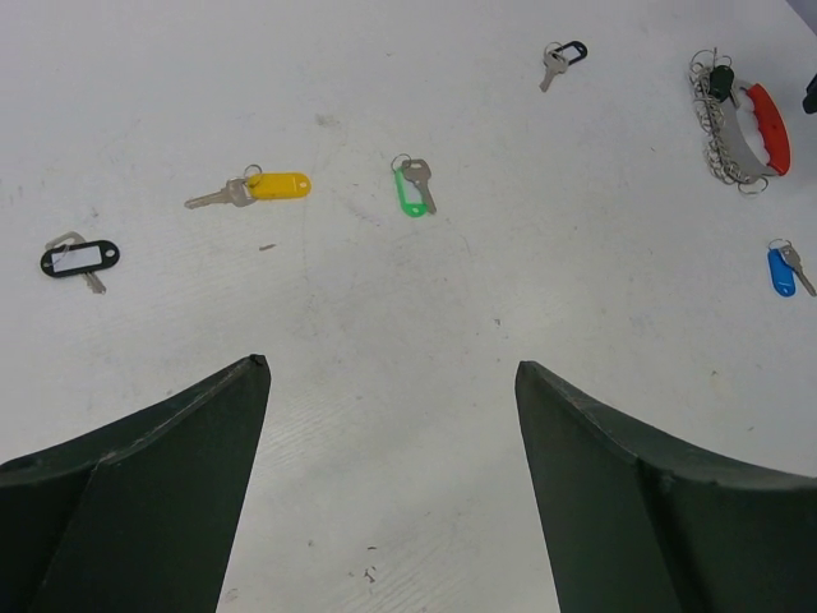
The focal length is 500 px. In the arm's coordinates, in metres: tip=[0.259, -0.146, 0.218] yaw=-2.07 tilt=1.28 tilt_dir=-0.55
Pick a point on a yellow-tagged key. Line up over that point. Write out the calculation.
Yellow-tagged key: at (264, 185)
Spot straight below the gripper: (340, 452)
Error right in the image ≈ -0.073 m
Error up in the image ≈ 0.199 m
Image right, in the arm's axes = (cos(yaw), sin(yaw)) = (cos(-2.07), sin(-2.07)) = (-0.479, -0.878)
Image up, in the arm's axes = (-sin(yaw), cos(yaw)) = (0.878, -0.479)
Move = error right × image right + error up × image up = -0.073 × (-0.479, -0.878) + 0.199 × (0.878, -0.479) = (0.210, -0.031) m
Target = tip + move = (0.259, -0.146) + (0.210, -0.031) = (0.469, -0.177) m
Length of the move = √(0.210² + (-0.031)²) = 0.212 m
Lined up before moving (within 0.02 m)? 0.212 ≥ 0.02, so no
